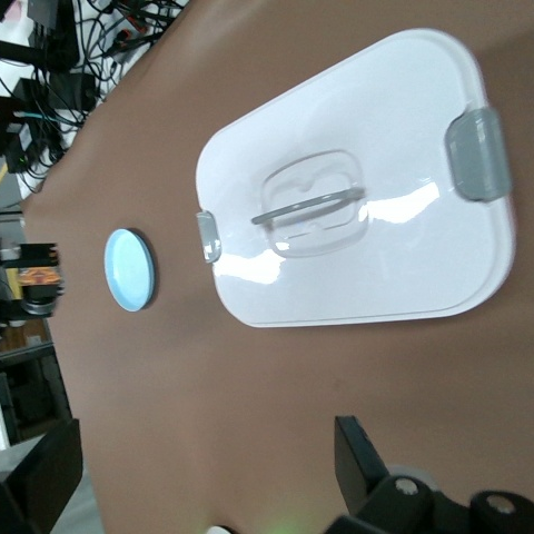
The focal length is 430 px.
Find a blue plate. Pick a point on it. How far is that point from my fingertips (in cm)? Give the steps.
Where the fingertips would meet: at (207, 425), depth ≈ 16.4 cm
Blue plate: at (128, 258), depth ≈ 97.1 cm
Forward = object depth - fingertip depth = 97.1 - 16.4 = 80.7 cm
Right of the fingertips ≈ -23.2 cm
Down from the fingertips ≈ -8.3 cm
Straight-line distance = √(forward² + right² + down²) = √(80.7² + (-23.2)² + (-8.3)²) = 84.4 cm
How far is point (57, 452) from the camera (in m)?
0.129
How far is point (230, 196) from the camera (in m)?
0.503
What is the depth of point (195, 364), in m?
0.856
